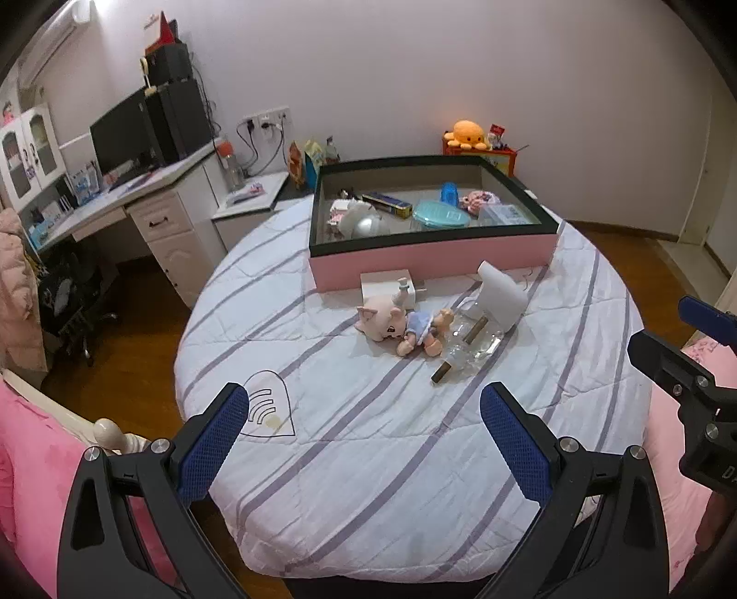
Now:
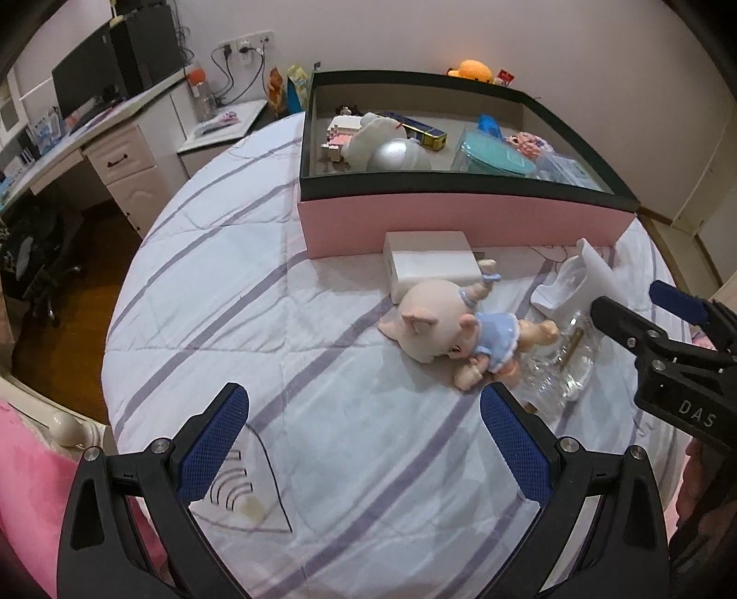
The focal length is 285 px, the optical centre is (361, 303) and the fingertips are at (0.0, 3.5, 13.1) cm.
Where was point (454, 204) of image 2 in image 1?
[402, 252]
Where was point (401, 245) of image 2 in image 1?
[368, 280]
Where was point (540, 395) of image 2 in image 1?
[452, 356]
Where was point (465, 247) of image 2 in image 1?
[407, 278]
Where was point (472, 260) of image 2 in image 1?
[411, 284]
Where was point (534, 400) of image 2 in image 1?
[448, 359]
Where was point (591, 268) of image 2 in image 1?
[484, 277]
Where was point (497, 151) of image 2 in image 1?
[440, 213]
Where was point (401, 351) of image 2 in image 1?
[366, 337]
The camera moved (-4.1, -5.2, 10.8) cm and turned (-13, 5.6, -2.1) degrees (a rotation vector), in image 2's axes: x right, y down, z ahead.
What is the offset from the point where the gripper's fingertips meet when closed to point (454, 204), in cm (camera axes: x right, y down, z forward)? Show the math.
Match in image 1: (402, 252)
Lens distortion: too large to triangulate
Depth ≈ 14.7 cm
Right of the camera ≈ 5.2 cm
Down from the camera ≈ -5.6 cm
From the fingertips = (right, down, depth) − fingertips = (5.2, -5.6, 14.7) − (0.0, 3.5, 13.1) = (5.2, -9.1, 1.6) cm
If I closed now, would that point be between the fingertips? no
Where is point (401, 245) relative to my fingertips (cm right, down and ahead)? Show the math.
Match in image 1: (368, 280)
Lens distortion: small
Corrected for the turn = (368, 280) rotated by (13, -5.6, 2.1) degrees = (342, 212)
Parallax in x = 342 − 401 = -59 px
Pixels from centre = 342 − 361 = -19 px
Depth = (focal length × move right − pixels from centre × move ahead) / parallax = (285 × (-4.1) − (-19) × 10.8) / (-59) = (-1168.5 − (-205.2)) / (-59) = -963.3 / (-59) = 16.3 cm
Right of the camera = (x − centre x) × depth / focal length = (401 − 361) × 16.3 / 285 = 2.3 cm
Down from the camera = (y − centre y) × depth / focal length = (245 − 303) × 16.3 / 285 = -3.3 cm
From the fingertips = (right, down, depth) − fingertips = (2.3, -3.3, 16.3) − (0.0, 3.5, 13.1) = (2.3, -6.8, 3.2) cm
If I closed now, would that point be between the fingertips? no
